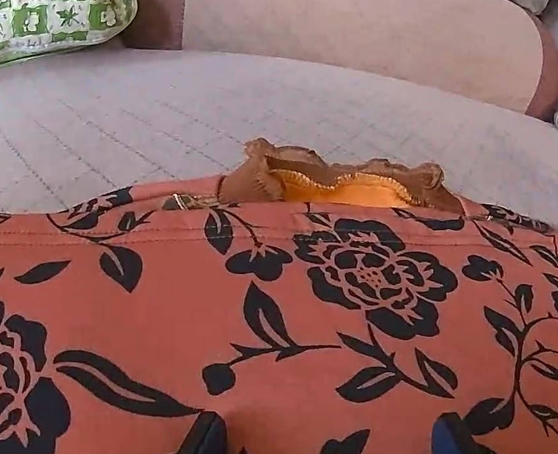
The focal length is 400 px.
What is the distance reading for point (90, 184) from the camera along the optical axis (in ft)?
0.716

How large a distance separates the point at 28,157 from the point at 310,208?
0.200 metres

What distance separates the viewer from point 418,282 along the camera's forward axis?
0.173 m

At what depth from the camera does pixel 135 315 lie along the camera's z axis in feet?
0.437

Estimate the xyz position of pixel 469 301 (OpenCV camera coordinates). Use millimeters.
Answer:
(88, 32, 168)

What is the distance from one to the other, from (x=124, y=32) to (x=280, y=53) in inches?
8.72

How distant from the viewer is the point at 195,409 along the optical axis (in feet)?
0.358

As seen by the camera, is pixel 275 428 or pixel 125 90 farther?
pixel 125 90

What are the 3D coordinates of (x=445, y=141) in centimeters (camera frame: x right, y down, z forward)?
(15.4, -8.8, 35.5)

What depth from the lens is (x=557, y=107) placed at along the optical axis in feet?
2.004

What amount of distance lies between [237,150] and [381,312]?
0.159 metres

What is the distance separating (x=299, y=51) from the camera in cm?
53.0

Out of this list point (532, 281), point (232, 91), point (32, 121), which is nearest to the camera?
point (532, 281)

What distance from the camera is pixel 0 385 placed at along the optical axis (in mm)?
101

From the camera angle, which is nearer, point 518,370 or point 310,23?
point 518,370

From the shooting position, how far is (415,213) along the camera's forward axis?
0.221 meters

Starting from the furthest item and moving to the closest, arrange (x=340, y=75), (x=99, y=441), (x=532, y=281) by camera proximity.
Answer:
1. (x=340, y=75)
2. (x=532, y=281)
3. (x=99, y=441)

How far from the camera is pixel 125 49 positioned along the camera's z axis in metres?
0.468

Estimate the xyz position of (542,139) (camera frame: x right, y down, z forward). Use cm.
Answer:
(37.6, -15.2, 49.0)

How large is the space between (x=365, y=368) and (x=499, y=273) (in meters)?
0.109

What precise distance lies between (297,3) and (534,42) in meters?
0.436

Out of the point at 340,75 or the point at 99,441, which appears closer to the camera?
the point at 99,441

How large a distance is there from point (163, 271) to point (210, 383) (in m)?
0.053
